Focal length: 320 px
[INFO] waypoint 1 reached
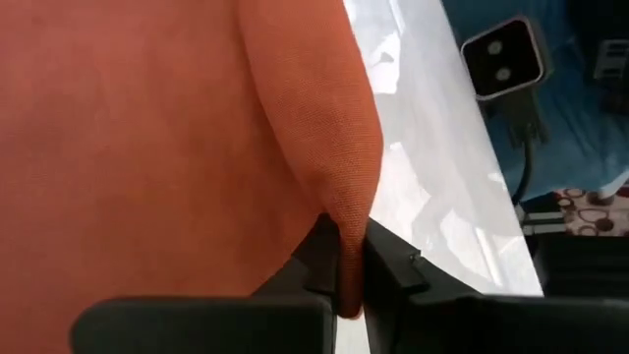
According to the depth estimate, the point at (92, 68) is 99mm from the camera.
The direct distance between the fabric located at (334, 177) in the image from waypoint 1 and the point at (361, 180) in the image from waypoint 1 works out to 8mm.
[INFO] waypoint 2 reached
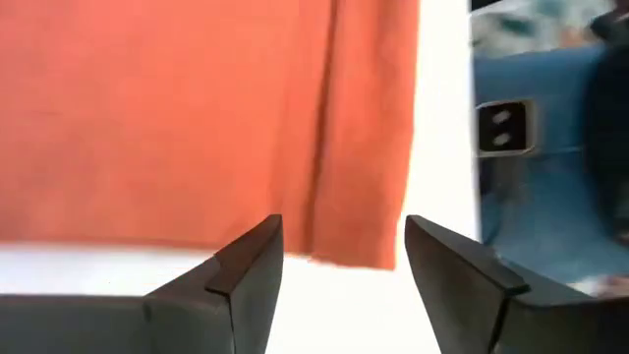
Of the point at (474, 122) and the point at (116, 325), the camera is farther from the point at (474, 122).
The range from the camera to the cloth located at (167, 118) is 129mm.
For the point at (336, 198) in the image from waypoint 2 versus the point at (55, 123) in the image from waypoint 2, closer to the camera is the point at (55, 123) in the image from waypoint 2.
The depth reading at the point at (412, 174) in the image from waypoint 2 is 226mm.
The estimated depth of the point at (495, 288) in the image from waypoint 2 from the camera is 62mm.
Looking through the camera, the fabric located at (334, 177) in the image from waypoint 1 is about 98mm away.
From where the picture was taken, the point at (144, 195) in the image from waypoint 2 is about 123mm away.
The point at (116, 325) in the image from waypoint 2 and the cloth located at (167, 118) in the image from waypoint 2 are 110mm apart.
